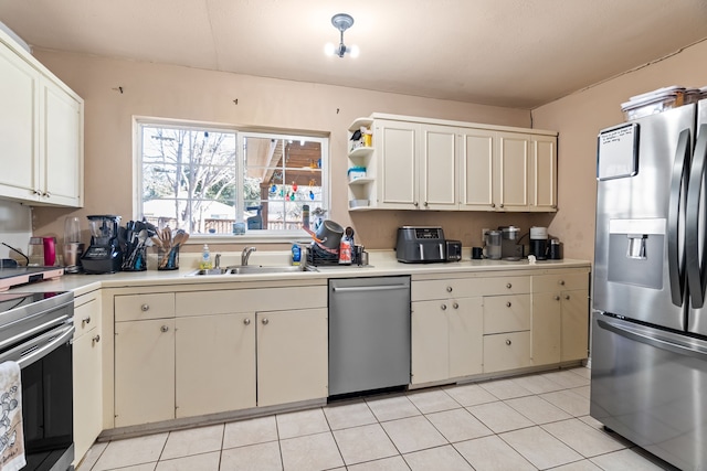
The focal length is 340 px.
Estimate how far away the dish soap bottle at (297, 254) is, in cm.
271.1
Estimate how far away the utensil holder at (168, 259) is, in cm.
238.3
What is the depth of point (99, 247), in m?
2.18
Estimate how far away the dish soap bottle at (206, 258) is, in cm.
249.2
